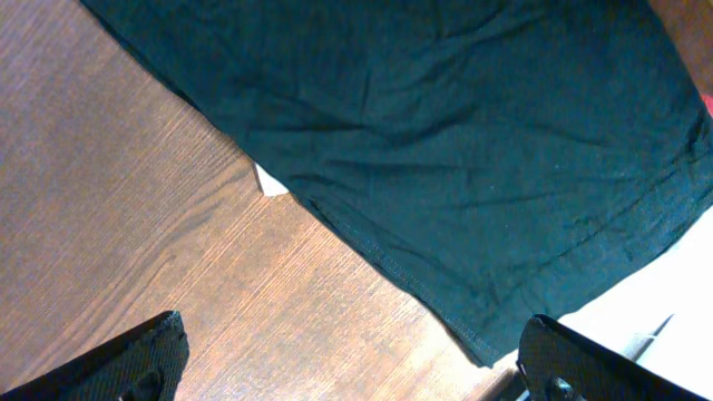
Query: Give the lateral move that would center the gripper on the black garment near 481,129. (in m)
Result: Looks like 0.107m right.
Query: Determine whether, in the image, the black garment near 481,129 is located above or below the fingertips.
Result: In the image, the black garment near 481,129 is above the fingertips.
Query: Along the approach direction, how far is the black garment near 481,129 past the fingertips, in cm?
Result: 23.2cm more.
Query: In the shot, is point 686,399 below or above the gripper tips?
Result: In the shot, point 686,399 is below the gripper tips.
